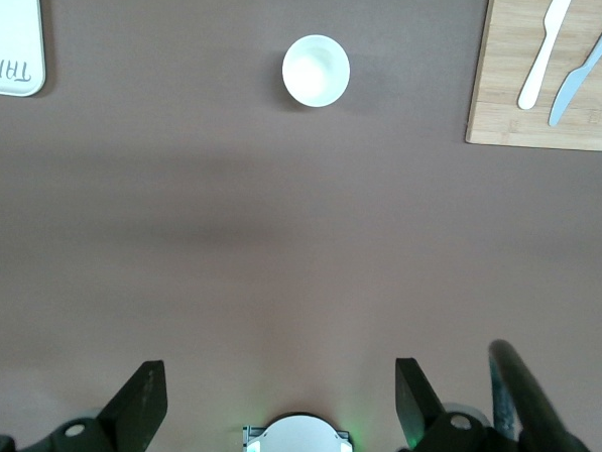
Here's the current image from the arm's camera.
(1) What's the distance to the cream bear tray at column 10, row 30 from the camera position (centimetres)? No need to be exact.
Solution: 49
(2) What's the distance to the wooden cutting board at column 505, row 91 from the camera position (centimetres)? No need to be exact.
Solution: 51
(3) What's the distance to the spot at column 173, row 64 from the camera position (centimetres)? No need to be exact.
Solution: 51
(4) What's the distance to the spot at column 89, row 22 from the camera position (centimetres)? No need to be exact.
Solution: 49
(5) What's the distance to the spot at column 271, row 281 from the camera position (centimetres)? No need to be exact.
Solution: 60
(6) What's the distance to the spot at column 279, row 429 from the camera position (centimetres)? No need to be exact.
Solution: 67
